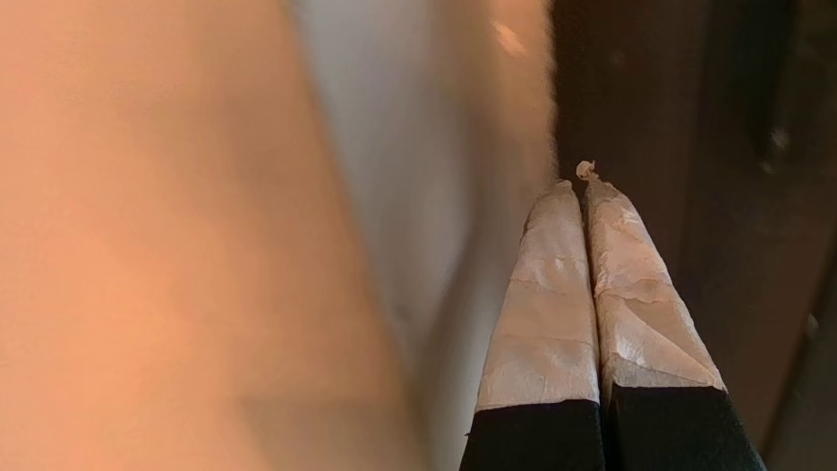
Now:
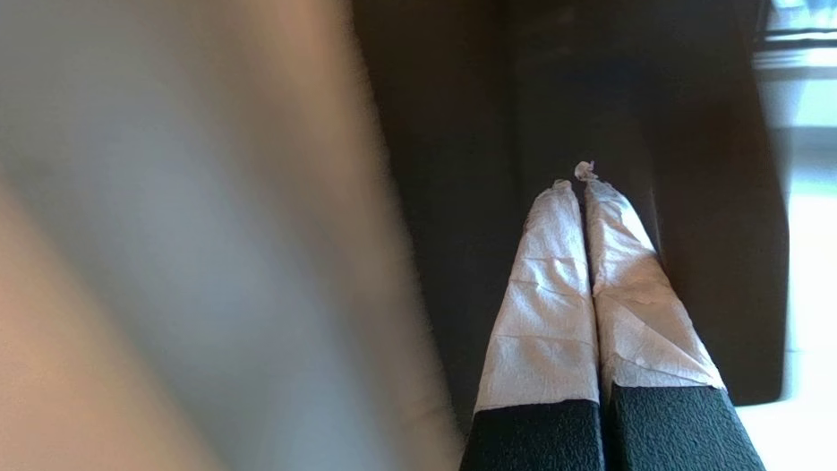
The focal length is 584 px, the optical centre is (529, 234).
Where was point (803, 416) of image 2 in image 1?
out of view
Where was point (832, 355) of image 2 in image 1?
out of view
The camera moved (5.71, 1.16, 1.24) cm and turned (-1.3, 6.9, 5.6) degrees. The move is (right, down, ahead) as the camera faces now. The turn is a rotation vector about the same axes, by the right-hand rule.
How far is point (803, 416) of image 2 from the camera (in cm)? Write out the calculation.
In image 1: out of view, so can't triangulate
Depth ≈ 117.8 cm
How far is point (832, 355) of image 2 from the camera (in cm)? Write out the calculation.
In image 1: out of view, so can't triangulate
Depth ≈ 126.4 cm
